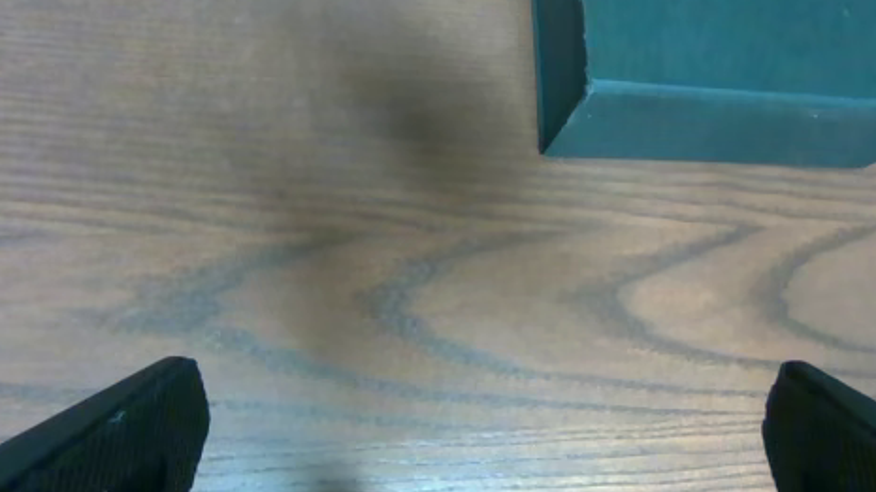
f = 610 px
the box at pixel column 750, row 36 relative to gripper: right 12.5 centimetres, then up 0.6 centimetres, then forward 21.0 centimetres
